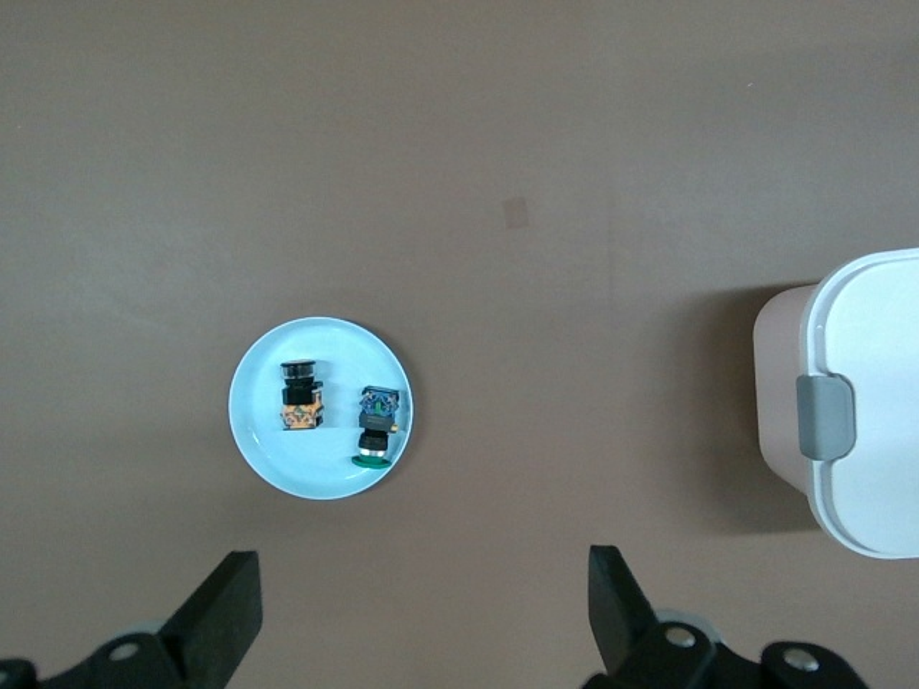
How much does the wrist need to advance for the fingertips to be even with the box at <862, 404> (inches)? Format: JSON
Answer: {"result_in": 9.8}
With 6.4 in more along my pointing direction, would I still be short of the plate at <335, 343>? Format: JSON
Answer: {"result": true}
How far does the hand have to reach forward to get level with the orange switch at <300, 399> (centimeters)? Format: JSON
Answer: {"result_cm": 37.5}
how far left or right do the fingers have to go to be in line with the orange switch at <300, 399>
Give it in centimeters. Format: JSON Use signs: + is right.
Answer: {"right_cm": -14.9}
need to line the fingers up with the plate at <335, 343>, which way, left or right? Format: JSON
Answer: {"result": "left"}
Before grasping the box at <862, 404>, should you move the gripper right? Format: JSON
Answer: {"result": true}
